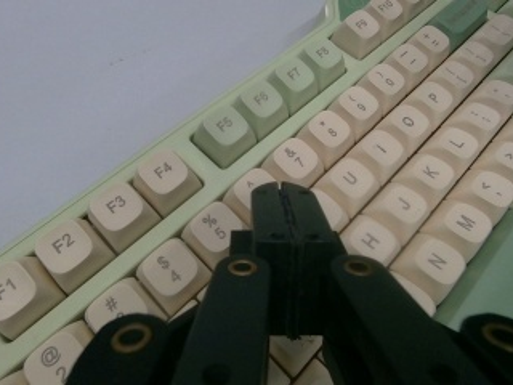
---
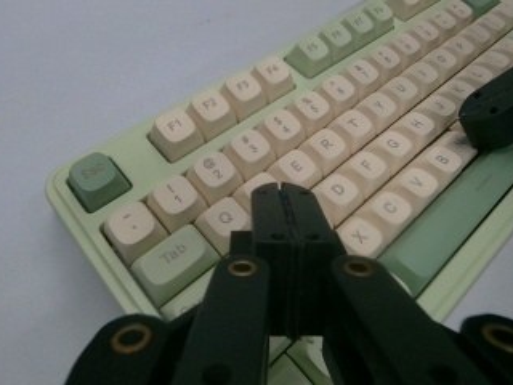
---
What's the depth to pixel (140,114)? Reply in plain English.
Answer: About 19.3 centimetres.
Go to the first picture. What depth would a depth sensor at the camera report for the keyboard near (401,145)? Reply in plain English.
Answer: 12.8 centimetres from the camera.
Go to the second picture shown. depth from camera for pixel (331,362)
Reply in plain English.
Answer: It's roughly 7.3 centimetres from the lens.
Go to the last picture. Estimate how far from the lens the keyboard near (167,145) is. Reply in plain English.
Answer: Its depth is about 13.7 centimetres.
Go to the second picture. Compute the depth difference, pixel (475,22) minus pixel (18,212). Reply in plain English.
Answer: By about 4.9 centimetres.
